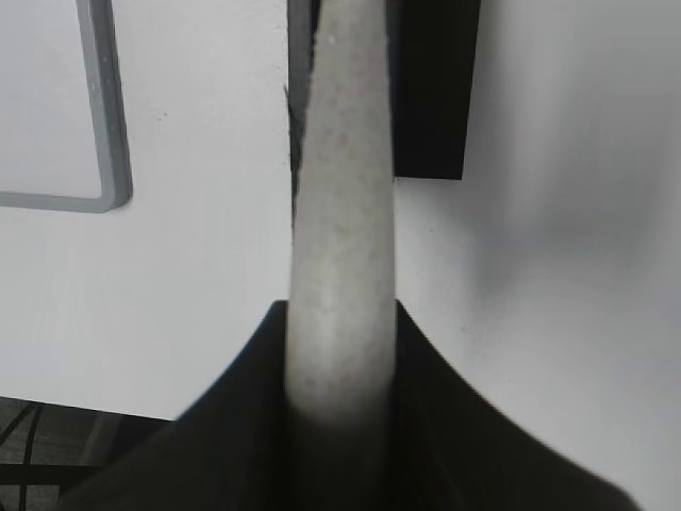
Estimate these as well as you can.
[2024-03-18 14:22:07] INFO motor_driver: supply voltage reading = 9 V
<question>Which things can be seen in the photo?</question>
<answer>A long pale object, black gripper parts, a black rectangular object, a white surface, a grey-edged frame and dark cables</answer>
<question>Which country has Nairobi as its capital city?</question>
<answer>Kenya</answer>
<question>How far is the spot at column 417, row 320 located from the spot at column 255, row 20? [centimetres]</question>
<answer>They're about 16.2 centimetres apart.</answer>
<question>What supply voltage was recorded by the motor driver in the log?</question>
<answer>The motor driver recorded a supply voltage of 9 V.</answer>
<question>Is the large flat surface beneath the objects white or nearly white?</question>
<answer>Yes, it is.</answer>
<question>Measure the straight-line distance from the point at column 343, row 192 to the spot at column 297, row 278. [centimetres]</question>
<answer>It comes to 1.6 centimetres.</answer>
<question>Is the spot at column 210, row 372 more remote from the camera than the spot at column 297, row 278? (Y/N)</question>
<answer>Y</answer>
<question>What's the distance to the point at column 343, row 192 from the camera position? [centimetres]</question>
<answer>Maybe 8.3 centimetres.</answer>
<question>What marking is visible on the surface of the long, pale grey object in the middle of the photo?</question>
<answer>The surface has faint, mottled speckles.</answer>
